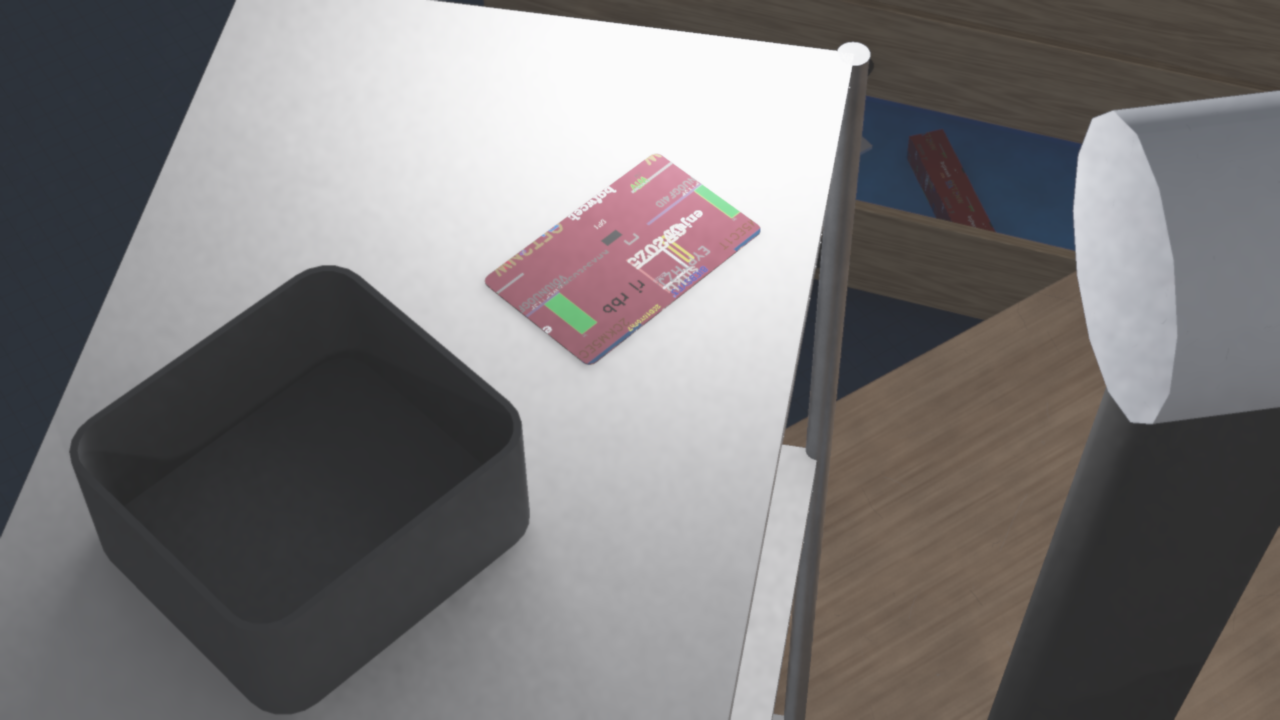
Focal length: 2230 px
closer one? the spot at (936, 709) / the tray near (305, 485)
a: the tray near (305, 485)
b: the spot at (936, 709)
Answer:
a
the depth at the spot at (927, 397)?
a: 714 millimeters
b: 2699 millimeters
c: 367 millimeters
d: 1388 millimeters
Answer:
d
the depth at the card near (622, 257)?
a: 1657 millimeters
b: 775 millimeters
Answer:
b
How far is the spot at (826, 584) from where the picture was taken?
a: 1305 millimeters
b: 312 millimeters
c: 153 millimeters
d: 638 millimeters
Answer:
a
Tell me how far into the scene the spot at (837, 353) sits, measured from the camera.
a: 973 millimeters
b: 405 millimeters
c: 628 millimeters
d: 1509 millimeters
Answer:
a
